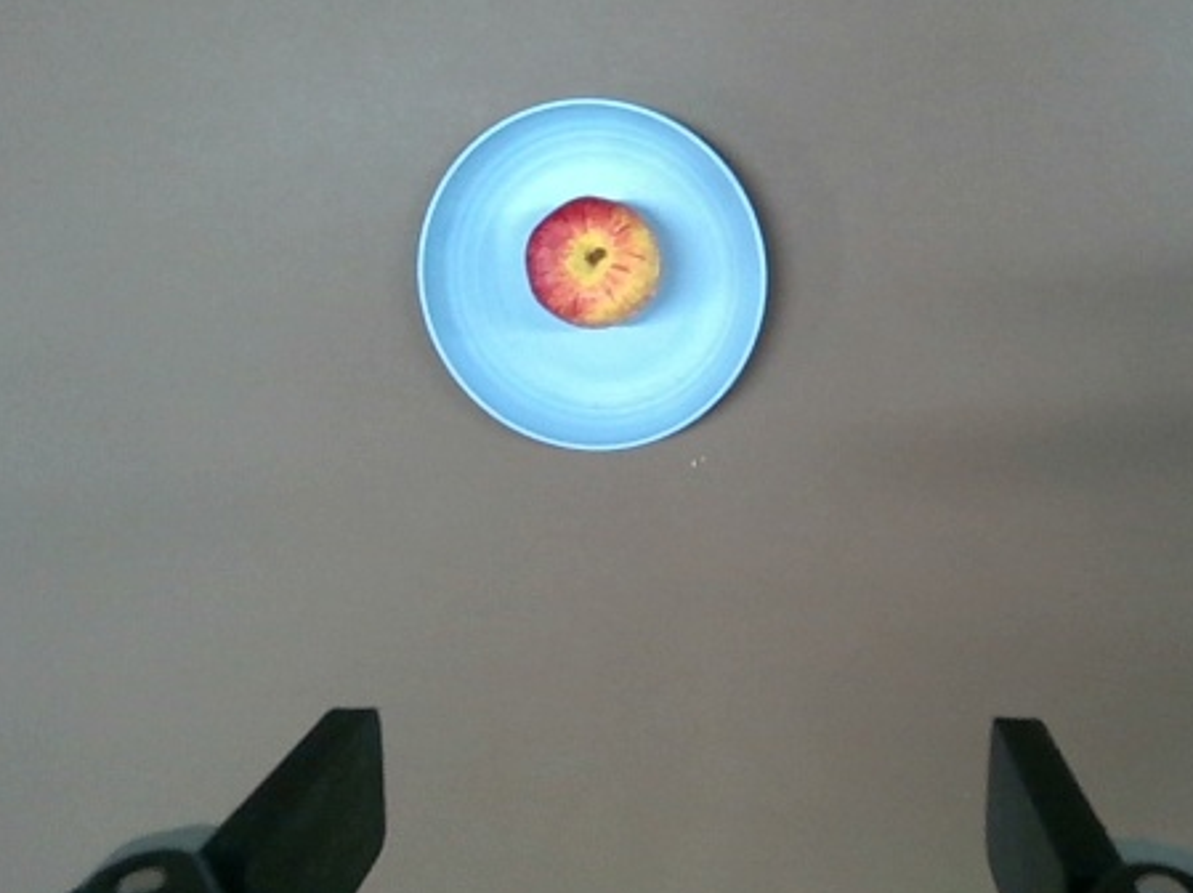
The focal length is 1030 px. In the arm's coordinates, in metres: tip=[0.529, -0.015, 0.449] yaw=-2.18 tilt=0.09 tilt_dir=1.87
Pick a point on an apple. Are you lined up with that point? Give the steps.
Apple: at (593, 264)
Where the gripper would land: (777, 373)
Error right in the picture ≈ -0.095 m
Error up in the picture ≈ 0.068 m
Picture right, in the arm's axes = (cos(yaw), sin(yaw)) = (cos(-2.18), sin(-2.18)) = (-0.572, -0.820)
Picture up, in the arm's axes = (-sin(yaw), cos(yaw)) = (0.820, -0.572)
Move = error right · picture right + error up · picture up = -0.095 · (-0.572, -0.820) + 0.068 · (0.820, -0.572) = (0.110, 0.039) m
New position = tip + move = (0.529, -0.015) + (0.110, 0.039) = (0.639, 0.024) m
Length of the move = √(0.110² + 0.039²) = 0.117 m
Lined up (within 0.02 m)? 0.117 ≥ 0.02, so no
